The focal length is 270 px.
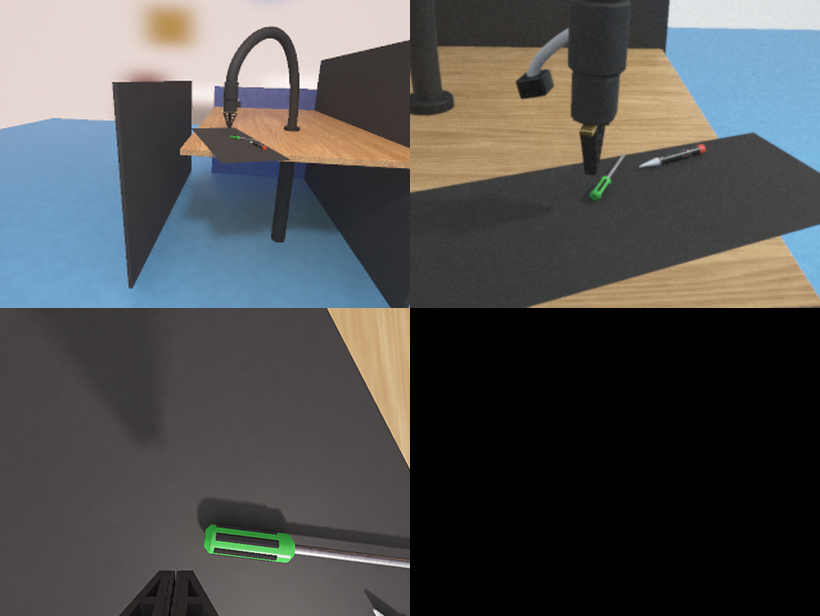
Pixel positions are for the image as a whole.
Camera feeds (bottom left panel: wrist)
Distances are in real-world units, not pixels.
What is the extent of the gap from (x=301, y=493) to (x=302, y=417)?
42 millimetres

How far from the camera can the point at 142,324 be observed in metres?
0.134

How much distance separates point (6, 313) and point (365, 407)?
0.603ft

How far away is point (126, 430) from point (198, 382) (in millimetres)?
45

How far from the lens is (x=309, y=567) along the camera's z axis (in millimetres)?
162

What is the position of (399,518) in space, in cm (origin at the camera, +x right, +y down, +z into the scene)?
(11.1, 3.2, 15.6)

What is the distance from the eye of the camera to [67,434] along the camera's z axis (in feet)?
0.475

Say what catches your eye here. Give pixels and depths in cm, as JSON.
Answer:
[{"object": "screwdriver", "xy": [285, 548], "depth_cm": 14.3}]

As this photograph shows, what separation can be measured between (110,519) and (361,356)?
0.519ft

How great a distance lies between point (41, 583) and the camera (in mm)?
163

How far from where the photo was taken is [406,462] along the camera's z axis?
0.150 meters

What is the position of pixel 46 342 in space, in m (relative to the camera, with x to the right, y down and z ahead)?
(-0.078, -0.059, 0.135)

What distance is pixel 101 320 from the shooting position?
134 millimetres

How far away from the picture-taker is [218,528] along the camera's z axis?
0.145 metres

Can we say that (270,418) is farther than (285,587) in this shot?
No

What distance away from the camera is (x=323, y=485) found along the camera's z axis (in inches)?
5.98
